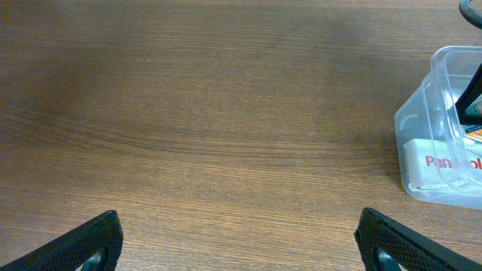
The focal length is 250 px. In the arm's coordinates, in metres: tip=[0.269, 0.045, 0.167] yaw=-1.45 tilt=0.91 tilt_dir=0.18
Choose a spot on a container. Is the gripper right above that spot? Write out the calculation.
Container: pixel (439, 154)
Going straight down, the gripper lands at: (252, 242)
Offset right in the image ≈ 0.196 m
Offset up in the image ≈ 0.083 m
Image right, in the arm's axes = (cos(yaw), sin(yaw)) = (cos(-1.45), sin(-1.45)) = (0.121, -0.993)
Image up, in the arm's axes = (-sin(yaw), cos(yaw)) = (0.993, 0.121)
Move = offset right × image right + offset up × image up = 0.196 × (0.121, -0.993) + 0.083 × (0.993, 0.121) = (0.106, -0.185) m
New position = tip + move = (0.269, 0.045) + (0.106, -0.185) = (0.375, -0.140) m
Distance to move = √(0.106² + (-0.185)²) = 0.213 m
Lined up (within 0.02 m)? 0.213 ≥ 0.02, so no
